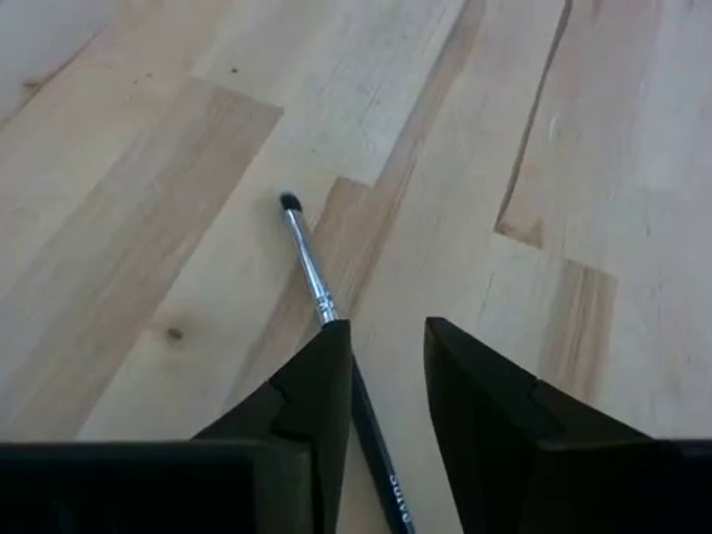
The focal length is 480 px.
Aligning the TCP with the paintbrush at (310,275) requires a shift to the left.
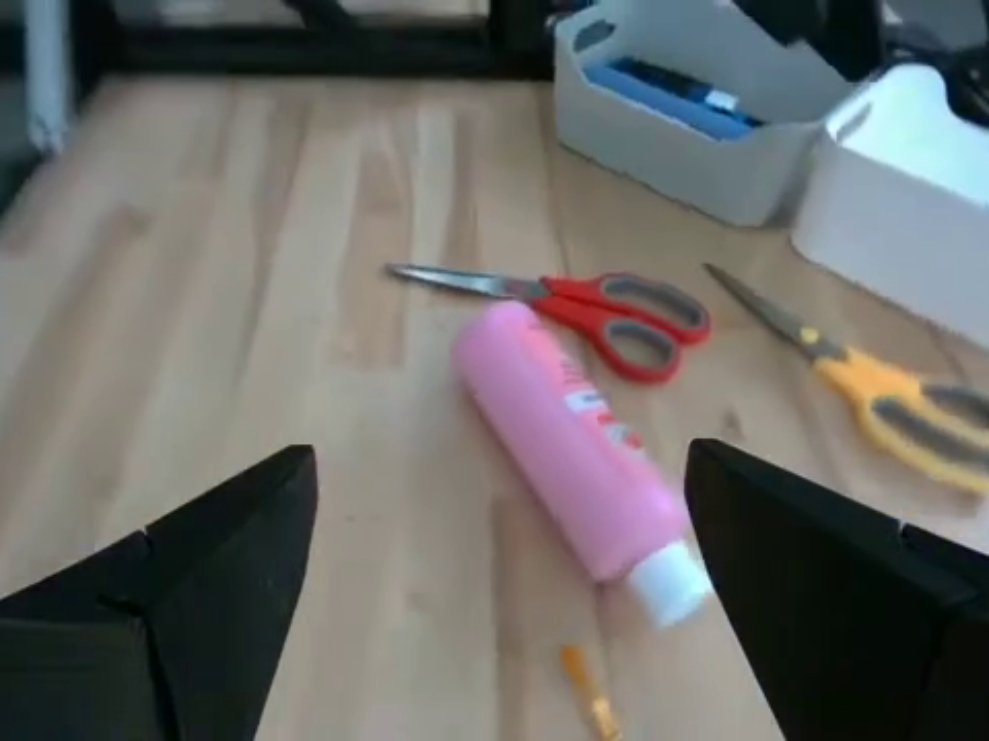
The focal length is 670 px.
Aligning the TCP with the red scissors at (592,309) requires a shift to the right.
